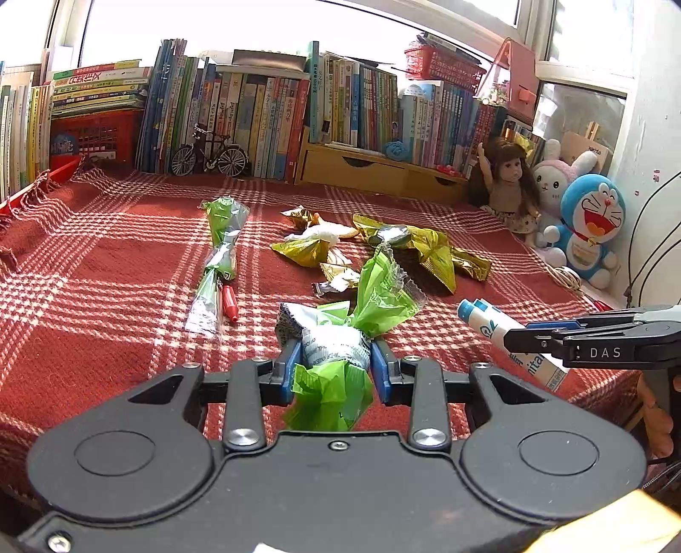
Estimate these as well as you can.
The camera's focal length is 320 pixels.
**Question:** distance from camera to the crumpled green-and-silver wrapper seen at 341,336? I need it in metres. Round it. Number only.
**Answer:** 0.14

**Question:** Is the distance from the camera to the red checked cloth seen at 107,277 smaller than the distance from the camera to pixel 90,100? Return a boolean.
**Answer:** true

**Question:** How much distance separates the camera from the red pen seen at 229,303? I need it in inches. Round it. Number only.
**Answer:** 10

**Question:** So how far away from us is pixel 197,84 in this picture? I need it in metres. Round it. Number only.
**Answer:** 0.53

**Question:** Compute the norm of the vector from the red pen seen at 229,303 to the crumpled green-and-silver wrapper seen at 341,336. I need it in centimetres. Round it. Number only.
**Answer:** 15

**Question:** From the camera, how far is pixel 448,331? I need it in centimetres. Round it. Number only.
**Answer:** 30

